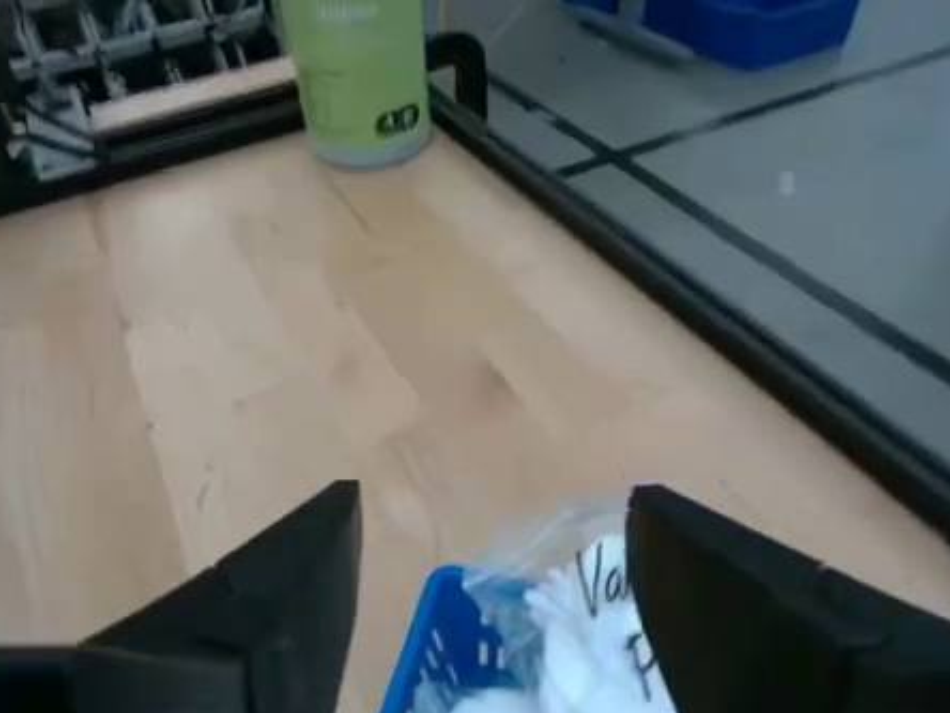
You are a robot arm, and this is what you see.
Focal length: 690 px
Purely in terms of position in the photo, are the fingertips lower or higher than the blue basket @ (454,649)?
higher
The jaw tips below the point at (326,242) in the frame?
yes
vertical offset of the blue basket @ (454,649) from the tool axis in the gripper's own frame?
down 4.3 inches
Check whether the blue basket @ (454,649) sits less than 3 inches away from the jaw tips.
no
